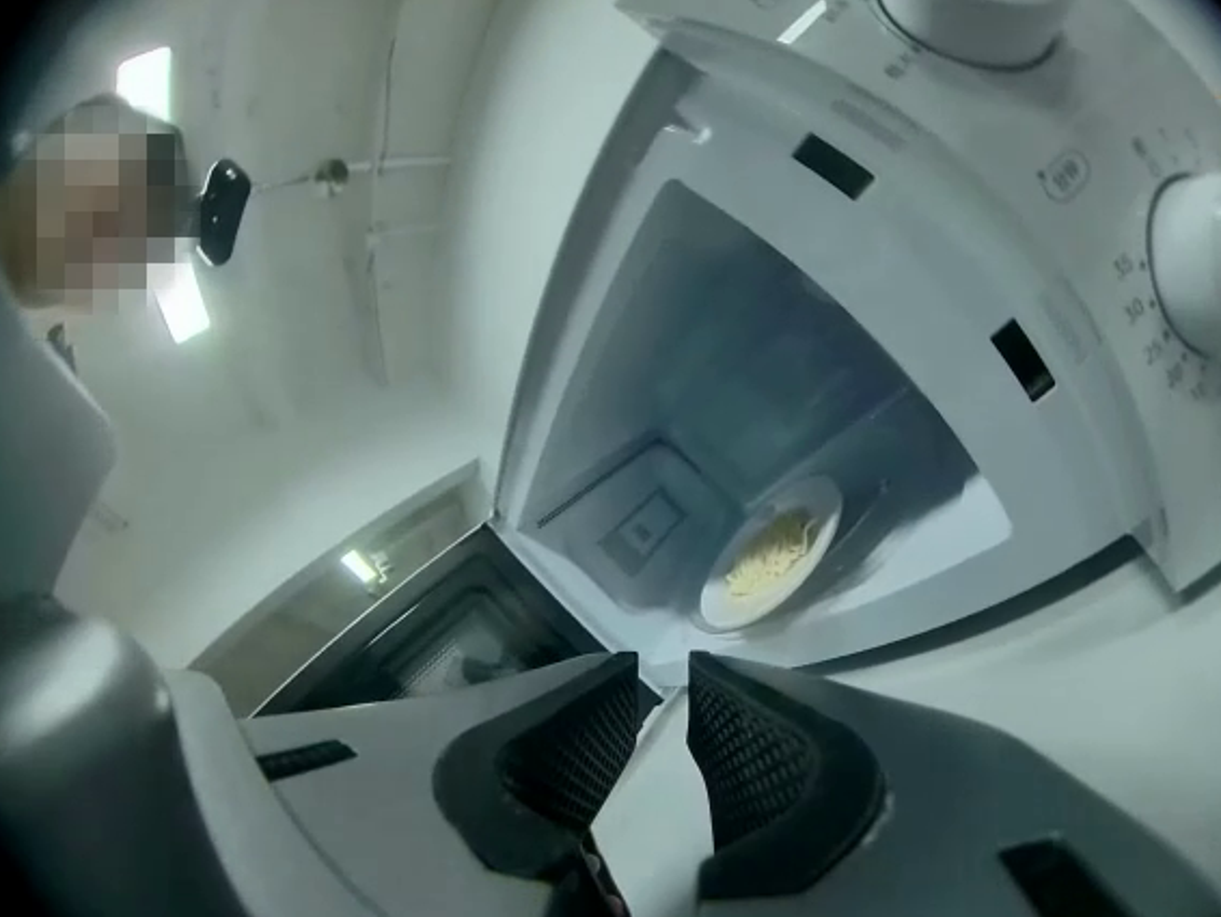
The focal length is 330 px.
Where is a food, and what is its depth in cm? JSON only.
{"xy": [771, 555], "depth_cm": 20.2}
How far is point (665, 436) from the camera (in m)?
0.452
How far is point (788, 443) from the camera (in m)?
0.381
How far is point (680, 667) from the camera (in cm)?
25.2
